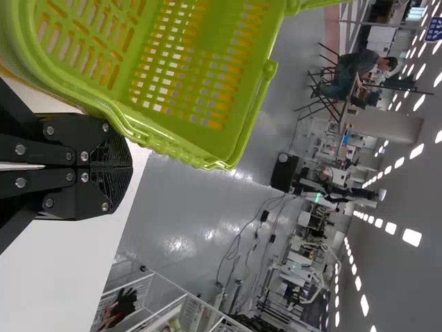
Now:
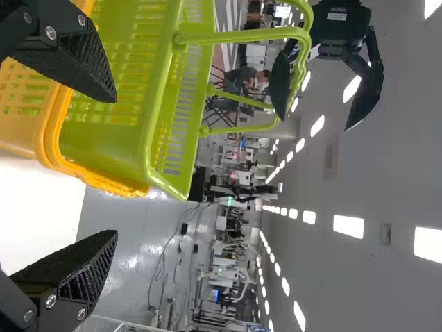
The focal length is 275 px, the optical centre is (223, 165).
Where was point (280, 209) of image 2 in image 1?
[375, 219]
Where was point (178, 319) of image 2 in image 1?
[243, 301]
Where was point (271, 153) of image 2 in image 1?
[376, 155]
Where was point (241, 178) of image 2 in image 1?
[335, 176]
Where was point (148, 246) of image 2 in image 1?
[226, 224]
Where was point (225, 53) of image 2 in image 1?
[343, 34]
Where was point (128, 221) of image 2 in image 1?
[211, 196]
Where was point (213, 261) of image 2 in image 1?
[288, 255]
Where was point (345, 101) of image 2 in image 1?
out of view
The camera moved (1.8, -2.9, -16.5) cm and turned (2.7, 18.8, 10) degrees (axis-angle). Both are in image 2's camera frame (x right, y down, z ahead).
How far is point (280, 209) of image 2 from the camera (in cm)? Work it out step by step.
In image 1: (375, 219)
Lens distortion: small
Corrected for the turn = (375, 219) rotated by (-2.7, -18.8, -10) degrees = (280, 209)
Disparity in x = 280 - 280 = 0 px, too small to triangulate
Depth ≈ 862.5 cm
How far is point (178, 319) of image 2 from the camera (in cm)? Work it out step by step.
In image 1: (243, 301)
Lens distortion: small
Corrected for the turn = (243, 301) rotated by (-2.7, -18.8, -10) degrees = (177, 322)
Disparity in y = 322 - 319 = 3 px, too small to triangulate
Depth ≈ 525.3 cm
